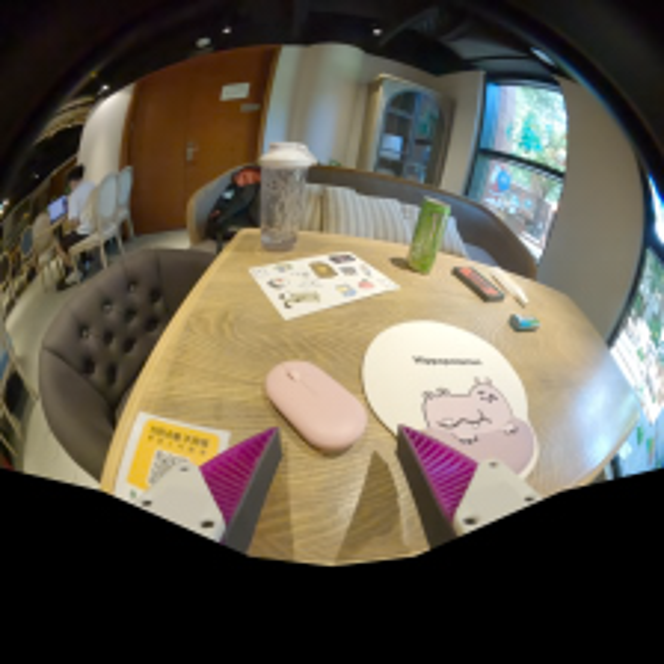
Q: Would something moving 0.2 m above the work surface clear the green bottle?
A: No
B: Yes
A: B
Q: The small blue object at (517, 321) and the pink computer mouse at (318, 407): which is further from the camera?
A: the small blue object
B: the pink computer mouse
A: A
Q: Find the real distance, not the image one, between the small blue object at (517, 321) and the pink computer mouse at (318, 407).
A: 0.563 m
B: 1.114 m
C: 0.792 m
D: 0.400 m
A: D
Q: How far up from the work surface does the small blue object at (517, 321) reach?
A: 0.021 m
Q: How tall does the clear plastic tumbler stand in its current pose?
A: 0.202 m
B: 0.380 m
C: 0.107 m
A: A
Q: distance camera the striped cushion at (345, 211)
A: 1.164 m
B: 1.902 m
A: A
